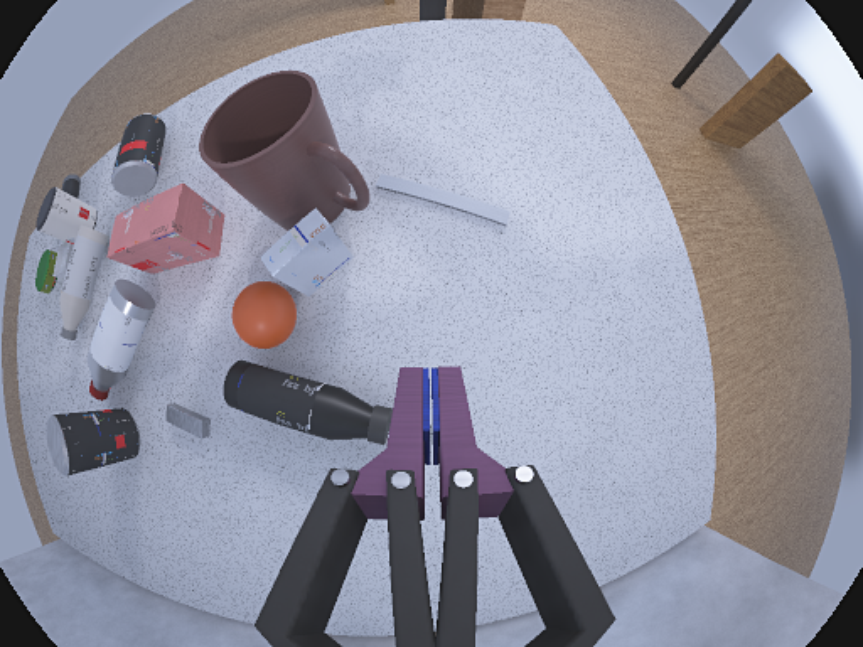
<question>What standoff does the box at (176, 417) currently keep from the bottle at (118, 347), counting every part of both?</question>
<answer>0.081 m</answer>
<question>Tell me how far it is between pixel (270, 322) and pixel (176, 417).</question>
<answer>0.175 m</answer>
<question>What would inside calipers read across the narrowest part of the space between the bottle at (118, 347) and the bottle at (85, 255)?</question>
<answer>0.101 m</answer>
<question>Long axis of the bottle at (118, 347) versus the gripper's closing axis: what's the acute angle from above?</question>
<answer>53°</answer>
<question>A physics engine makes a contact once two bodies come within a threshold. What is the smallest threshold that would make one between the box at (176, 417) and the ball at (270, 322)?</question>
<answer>0.104 m</answer>
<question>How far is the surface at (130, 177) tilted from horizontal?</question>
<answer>90°</answer>
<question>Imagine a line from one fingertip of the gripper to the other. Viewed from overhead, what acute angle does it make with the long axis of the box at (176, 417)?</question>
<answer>11°</answer>
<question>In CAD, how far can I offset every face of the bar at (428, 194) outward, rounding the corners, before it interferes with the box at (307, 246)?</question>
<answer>0.065 m</answer>
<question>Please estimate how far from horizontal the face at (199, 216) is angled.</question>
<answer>90°</answer>
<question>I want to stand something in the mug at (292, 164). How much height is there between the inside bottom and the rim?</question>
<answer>0.121 m</answer>
